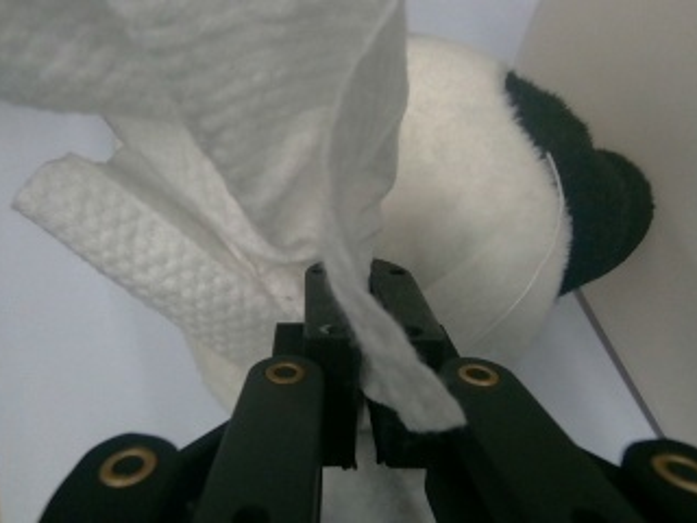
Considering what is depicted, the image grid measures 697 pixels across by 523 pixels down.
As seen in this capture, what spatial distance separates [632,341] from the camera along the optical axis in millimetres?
217

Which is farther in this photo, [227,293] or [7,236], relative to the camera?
[7,236]

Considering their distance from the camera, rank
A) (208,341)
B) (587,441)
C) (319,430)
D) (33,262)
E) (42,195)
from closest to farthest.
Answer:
(319,430) < (42,195) < (208,341) < (587,441) < (33,262)

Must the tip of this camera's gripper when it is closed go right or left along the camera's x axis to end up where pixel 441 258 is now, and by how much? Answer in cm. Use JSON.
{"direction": "right", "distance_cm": 2.6}

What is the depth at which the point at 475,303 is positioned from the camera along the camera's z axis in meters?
0.13

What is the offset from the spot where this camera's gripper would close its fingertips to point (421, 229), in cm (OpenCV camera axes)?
(2.1, -1.7, 1.8)

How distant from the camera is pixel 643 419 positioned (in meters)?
0.23

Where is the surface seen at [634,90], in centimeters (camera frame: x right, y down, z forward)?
(10.1, -6.0, 17.6)

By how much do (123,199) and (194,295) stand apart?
0.088 feet

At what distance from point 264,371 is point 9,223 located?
0.863ft

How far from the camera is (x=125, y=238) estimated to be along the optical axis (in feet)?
0.33

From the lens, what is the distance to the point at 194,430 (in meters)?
0.22

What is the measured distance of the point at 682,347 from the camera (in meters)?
0.19

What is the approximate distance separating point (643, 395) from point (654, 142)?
11.4 centimetres

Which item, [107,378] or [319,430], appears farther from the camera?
[107,378]

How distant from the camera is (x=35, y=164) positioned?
0.27m

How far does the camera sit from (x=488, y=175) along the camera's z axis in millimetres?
123

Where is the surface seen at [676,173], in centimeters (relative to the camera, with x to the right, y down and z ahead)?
(11.0, -3.0, 16.9)

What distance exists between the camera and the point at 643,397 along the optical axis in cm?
22.2

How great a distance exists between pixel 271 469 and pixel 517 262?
8.7 cm

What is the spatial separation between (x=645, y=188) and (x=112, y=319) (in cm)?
24.5

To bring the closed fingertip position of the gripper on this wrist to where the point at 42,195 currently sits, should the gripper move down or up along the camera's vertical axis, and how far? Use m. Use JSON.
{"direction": "up", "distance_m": 0.023}

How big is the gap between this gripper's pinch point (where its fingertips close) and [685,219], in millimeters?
131

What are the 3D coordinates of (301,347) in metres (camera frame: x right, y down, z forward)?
(-0.009, 0.016, 0.086)

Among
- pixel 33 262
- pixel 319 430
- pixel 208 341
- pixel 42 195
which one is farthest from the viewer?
pixel 33 262

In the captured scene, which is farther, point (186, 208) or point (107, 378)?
point (107, 378)

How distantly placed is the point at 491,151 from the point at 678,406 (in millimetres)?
153
